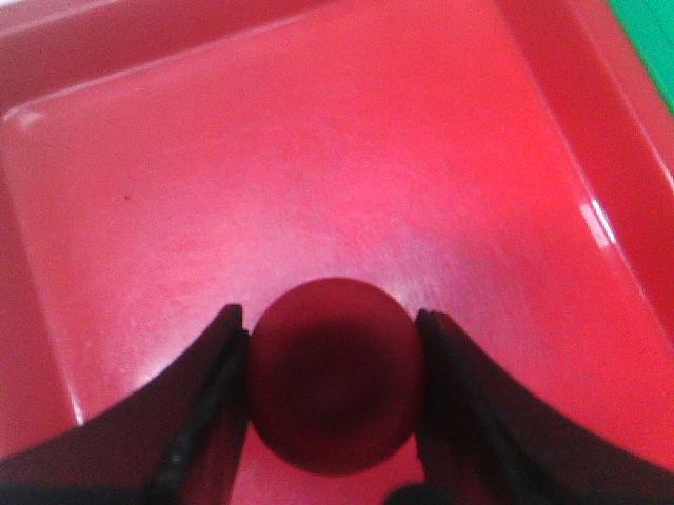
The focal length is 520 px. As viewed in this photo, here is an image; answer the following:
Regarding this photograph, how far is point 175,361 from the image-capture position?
0.305 feet

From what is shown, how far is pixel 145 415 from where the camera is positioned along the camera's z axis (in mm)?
75

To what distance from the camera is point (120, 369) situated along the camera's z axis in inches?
7.49

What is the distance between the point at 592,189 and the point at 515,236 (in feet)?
0.124

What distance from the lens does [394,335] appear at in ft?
0.348

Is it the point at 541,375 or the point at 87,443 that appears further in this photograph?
the point at 541,375

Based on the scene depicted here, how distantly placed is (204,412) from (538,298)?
0.160 m

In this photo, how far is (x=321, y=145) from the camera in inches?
8.51

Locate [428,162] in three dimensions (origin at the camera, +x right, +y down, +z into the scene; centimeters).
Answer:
(3.8, -2.8, 21.6)

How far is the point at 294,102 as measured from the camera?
221 mm

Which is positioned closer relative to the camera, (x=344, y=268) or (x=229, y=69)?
(x=344, y=268)

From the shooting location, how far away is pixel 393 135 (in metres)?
0.219

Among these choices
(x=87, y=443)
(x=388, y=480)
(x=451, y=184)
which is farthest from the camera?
(x=451, y=184)

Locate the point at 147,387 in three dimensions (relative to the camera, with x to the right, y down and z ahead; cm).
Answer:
(-3.0, 2.5, 8.3)

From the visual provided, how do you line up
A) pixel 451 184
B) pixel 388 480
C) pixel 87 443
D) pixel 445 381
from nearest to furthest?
1. pixel 87 443
2. pixel 445 381
3. pixel 388 480
4. pixel 451 184

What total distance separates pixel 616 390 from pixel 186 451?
0.181m

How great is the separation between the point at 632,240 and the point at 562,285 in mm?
32

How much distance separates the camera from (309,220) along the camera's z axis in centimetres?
20.7

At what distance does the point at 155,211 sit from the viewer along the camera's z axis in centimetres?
20.6

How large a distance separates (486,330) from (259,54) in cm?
14.9

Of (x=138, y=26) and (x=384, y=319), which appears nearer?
(x=384, y=319)

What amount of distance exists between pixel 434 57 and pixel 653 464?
0.639 feet

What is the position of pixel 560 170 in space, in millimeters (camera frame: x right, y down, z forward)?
(93, -24, 218)
